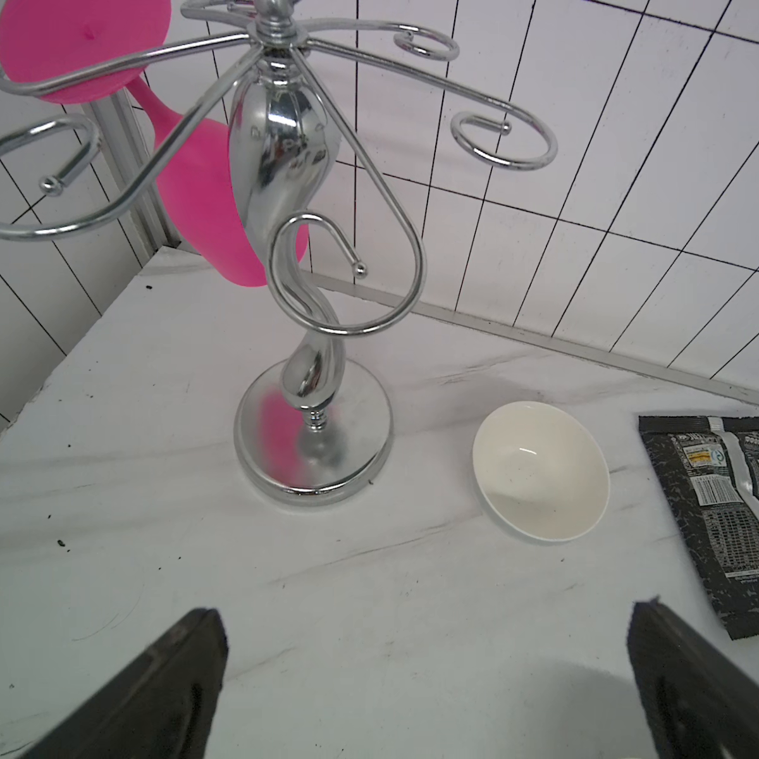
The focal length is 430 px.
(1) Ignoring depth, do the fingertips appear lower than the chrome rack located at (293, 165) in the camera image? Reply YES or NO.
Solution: YES
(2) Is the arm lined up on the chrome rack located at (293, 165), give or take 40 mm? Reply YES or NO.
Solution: NO
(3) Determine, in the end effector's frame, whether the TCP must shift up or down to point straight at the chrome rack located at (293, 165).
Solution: up
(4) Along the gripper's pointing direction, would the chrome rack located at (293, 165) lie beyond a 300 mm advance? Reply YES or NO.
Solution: NO
